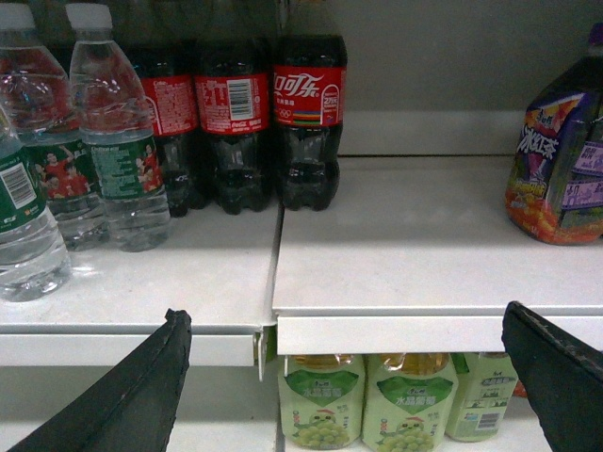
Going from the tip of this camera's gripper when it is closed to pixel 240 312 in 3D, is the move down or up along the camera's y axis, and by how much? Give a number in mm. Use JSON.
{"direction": "down", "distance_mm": 42}

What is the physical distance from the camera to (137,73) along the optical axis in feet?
1.184

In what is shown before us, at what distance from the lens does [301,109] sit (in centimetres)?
37.9

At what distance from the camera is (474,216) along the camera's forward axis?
16.98 inches

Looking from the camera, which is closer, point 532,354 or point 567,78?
point 532,354

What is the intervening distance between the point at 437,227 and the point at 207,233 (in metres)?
0.252

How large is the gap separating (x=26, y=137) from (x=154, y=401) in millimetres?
344

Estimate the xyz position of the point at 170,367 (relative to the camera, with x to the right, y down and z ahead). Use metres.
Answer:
(-0.031, 0.030, 0.083)

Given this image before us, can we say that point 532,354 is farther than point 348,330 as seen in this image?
No

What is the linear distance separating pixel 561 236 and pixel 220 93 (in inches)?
14.27

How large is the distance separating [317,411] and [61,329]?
0.254 meters

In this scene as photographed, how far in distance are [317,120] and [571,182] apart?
24.3 centimetres

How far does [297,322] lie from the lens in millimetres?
295

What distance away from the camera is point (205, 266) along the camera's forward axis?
364 mm

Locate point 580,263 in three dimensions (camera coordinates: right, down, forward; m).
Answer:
(0.252, 0.027, 0.347)

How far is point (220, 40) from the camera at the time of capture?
37.2 centimetres

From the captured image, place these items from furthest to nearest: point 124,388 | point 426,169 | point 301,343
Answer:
point 426,169 → point 301,343 → point 124,388

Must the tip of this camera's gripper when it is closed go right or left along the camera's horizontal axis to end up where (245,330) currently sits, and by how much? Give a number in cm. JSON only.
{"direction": "left", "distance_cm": 6.0}

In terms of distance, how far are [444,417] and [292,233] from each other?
237mm

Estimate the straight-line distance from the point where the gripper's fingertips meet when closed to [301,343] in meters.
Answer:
0.208

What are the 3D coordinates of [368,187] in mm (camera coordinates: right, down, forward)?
(79, -61, 498)

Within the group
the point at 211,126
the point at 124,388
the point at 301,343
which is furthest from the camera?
the point at 211,126

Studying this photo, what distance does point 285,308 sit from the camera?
295 mm

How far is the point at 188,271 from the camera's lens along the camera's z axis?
358 millimetres

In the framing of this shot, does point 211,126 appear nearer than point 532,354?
No

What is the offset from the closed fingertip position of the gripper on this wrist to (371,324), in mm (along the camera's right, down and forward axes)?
(41, 49, 197)

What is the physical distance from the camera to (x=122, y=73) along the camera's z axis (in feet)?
1.045
